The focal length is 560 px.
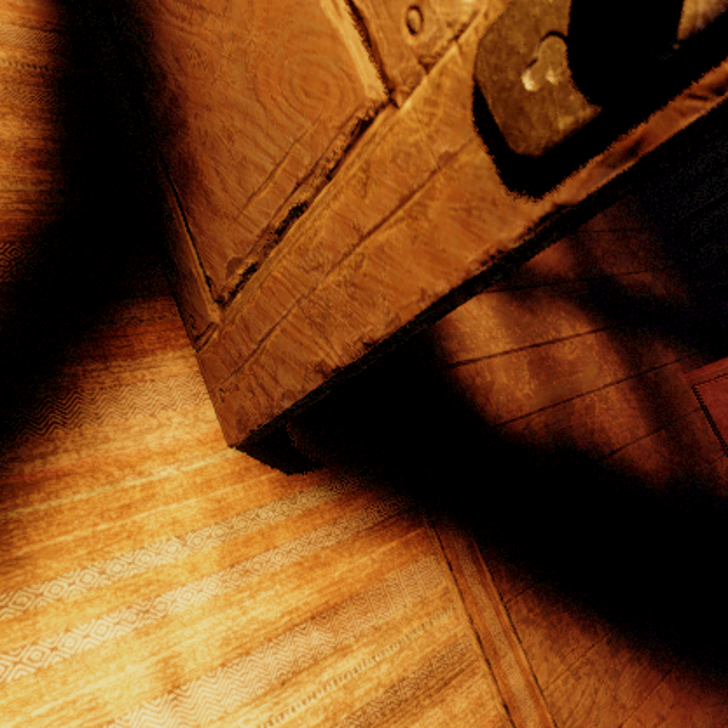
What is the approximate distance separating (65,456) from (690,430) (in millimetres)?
2670

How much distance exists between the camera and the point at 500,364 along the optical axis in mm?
2082

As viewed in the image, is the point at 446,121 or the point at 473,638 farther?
the point at 473,638

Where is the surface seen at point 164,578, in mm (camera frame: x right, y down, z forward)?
(-404, 435, 1061)

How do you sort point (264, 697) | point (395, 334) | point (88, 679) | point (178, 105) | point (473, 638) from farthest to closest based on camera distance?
point (473, 638) → point (178, 105) → point (264, 697) → point (88, 679) → point (395, 334)

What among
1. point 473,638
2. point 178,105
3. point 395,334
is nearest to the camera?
point 395,334

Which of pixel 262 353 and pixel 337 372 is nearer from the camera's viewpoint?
pixel 337 372

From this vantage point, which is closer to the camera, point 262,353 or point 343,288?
point 343,288

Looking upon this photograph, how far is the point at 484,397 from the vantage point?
196cm

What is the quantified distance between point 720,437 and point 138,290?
274 cm

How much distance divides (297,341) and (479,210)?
422 mm

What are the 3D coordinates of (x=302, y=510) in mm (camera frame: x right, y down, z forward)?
(-151, 355, 1310)

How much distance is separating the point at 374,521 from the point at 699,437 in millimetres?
2007

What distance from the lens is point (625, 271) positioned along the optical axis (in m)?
2.99

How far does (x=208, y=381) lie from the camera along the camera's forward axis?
1285 mm

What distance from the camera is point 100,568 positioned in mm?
1001

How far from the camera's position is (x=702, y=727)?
193 centimetres

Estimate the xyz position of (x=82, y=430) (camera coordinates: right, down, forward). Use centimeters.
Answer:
(-58, 14, 109)

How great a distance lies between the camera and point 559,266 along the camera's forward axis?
8.59ft

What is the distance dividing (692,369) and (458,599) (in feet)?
6.95

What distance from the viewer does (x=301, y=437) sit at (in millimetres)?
1396

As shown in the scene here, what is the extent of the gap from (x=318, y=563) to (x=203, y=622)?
306 mm

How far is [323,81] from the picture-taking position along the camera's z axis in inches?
33.7
